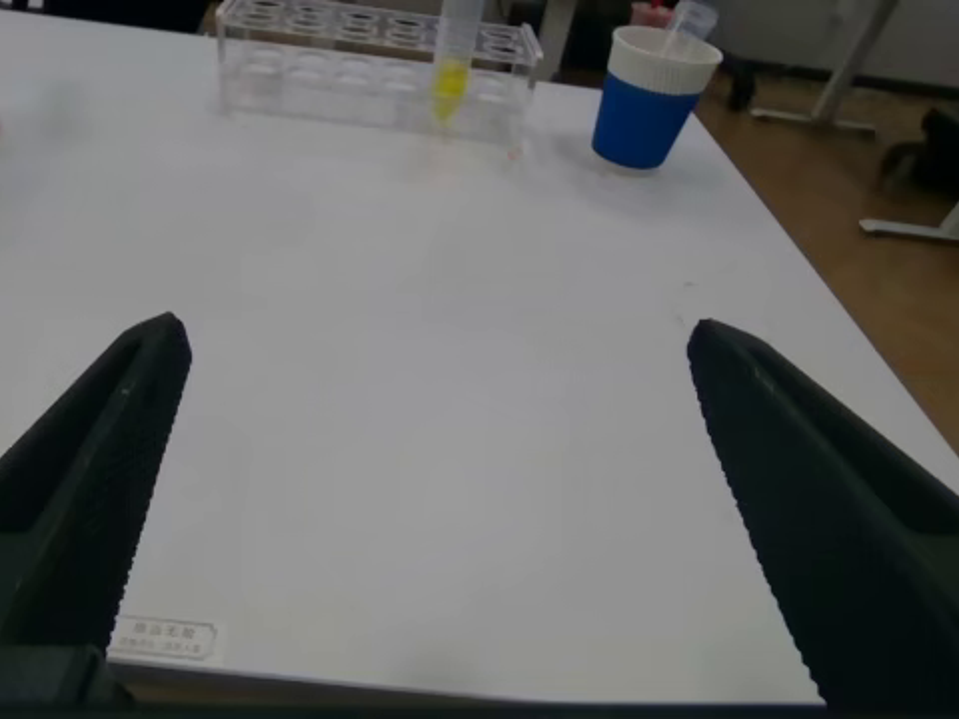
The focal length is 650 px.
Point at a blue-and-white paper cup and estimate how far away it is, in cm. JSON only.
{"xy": [664, 62], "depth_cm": 43.8}
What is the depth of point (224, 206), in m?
0.411
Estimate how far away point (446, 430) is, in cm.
29.8
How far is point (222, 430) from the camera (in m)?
0.283
